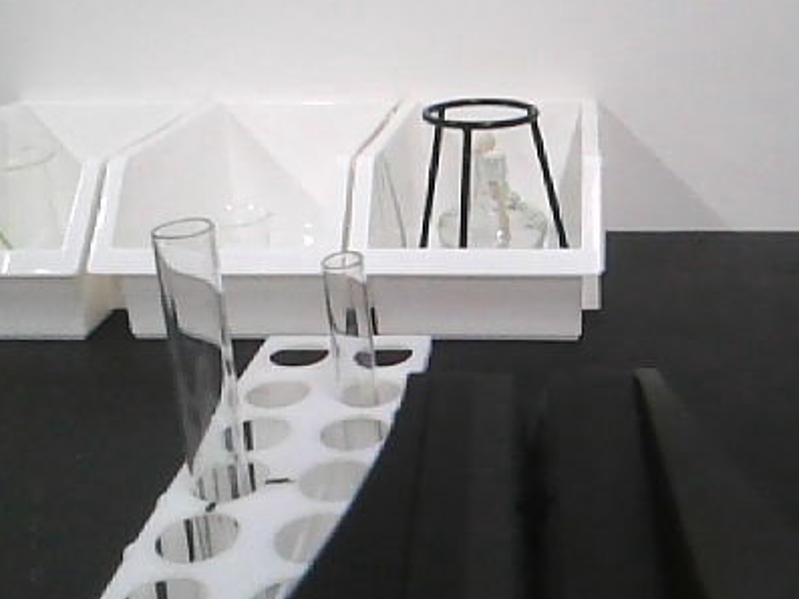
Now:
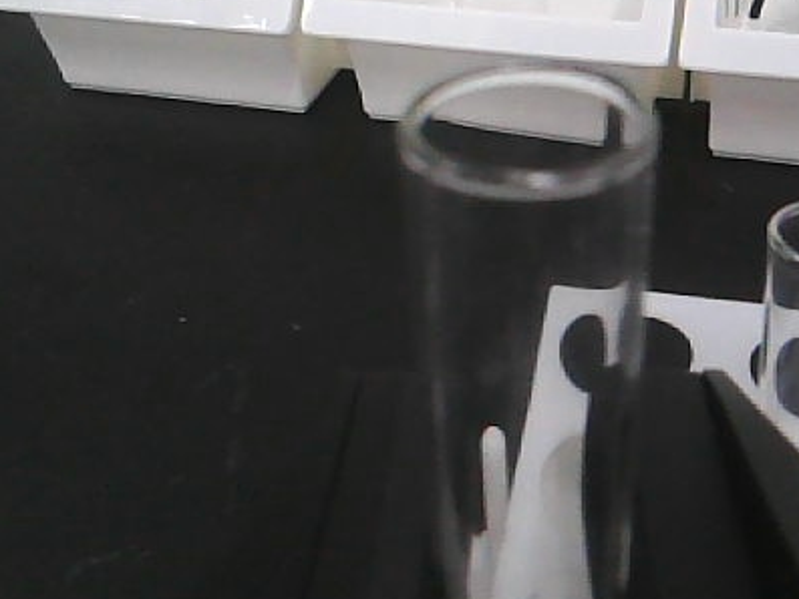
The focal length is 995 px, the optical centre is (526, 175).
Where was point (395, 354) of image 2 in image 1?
[150, 462]
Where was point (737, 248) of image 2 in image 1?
hidden
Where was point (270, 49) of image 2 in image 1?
[61, 290]
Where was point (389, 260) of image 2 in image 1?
[148, 414]
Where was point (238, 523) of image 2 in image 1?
[38, 555]
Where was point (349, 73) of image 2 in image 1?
[122, 312]
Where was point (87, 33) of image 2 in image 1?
out of view
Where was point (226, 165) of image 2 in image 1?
[24, 374]
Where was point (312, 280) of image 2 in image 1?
[91, 431]
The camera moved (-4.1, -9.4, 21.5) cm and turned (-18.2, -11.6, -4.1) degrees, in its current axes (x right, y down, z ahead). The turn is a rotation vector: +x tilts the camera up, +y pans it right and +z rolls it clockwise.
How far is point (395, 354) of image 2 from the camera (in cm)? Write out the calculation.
In image 1: (150, 462)
Lens distortion: small
With the camera's turn undone = (150, 462) rotated by (18.2, 11.6, 4.1) degrees = (370, 113)
Parallax in y = 113 - 354 = -241 px
Pixels from centre = 113 - 175 = -62 px
Depth = (focal length × move down - pixels from centre × move ahead) / parallax = (995 × (-9.4) - (-62) × 21.5) / (-241) = (-9353 - (-1333)) / (-241) = -8020 / (-241) = 33.3 cm
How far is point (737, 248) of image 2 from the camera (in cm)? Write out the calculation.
In image 1: hidden, so can't triangulate
Estimated depth ≈ 37.2 cm
